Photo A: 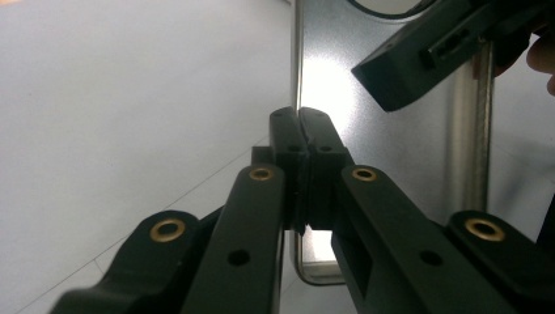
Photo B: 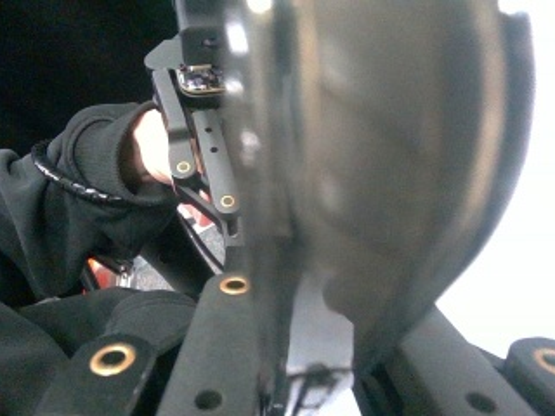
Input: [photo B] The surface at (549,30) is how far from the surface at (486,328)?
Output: About 23.4 cm.
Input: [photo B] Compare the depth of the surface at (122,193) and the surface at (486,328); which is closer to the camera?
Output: The surface at (486,328).
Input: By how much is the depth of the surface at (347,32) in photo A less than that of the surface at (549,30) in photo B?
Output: 14.5 cm.
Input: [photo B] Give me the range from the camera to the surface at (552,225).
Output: About 20.8 cm.
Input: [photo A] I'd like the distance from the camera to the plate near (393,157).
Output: About 14.2 cm.
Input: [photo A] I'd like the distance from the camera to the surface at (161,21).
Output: About 30.8 cm.
